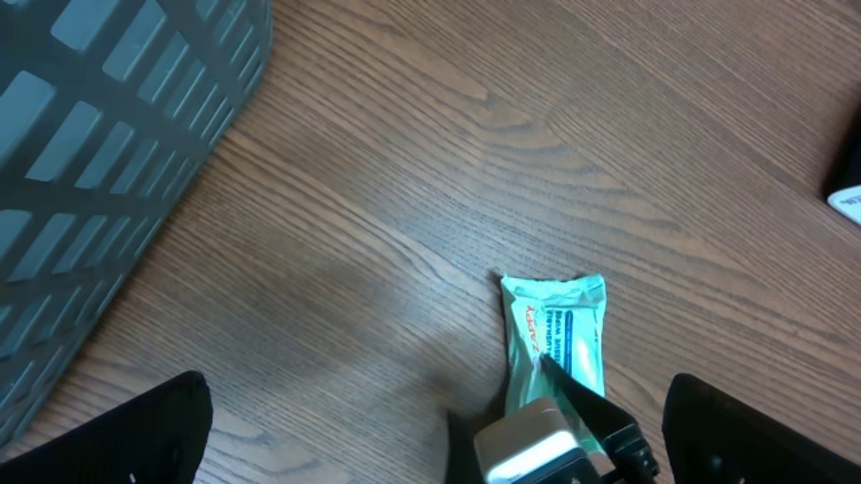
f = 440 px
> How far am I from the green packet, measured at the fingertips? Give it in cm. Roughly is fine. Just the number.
23
